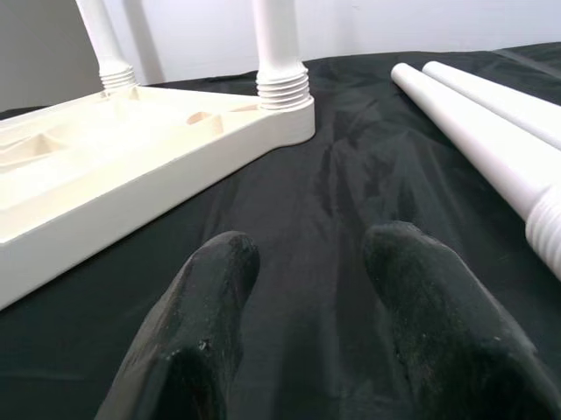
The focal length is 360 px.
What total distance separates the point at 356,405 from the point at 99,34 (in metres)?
0.512

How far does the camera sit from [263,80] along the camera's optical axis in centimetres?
28.4

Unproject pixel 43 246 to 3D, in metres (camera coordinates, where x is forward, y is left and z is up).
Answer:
(0.186, 0.124, -0.022)

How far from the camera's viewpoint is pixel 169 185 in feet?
0.776

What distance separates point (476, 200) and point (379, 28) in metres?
0.404

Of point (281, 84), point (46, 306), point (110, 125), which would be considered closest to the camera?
point (46, 306)

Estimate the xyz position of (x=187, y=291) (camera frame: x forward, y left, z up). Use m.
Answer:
(0.067, 0.018, -0.017)

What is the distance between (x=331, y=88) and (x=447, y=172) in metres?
0.234

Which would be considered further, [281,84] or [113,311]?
[281,84]

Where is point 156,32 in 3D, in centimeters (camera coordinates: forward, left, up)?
(57.8, 20.1, 28.0)

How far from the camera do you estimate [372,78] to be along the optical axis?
1.449 feet

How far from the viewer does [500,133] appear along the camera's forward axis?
0.673 ft

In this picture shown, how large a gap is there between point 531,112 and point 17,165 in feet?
1.346

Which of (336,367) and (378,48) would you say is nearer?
(336,367)

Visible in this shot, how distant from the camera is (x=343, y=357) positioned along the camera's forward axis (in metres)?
0.126

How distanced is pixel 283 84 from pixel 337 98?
124 mm

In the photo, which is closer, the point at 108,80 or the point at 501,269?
the point at 501,269

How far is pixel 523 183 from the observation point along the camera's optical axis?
160mm

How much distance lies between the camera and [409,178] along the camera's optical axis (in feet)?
0.737

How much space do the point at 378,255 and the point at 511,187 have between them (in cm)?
11.6

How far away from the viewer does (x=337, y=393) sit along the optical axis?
115 mm

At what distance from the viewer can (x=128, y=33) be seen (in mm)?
589

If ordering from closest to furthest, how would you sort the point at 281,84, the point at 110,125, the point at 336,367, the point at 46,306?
the point at 336,367 < the point at 46,306 < the point at 281,84 < the point at 110,125
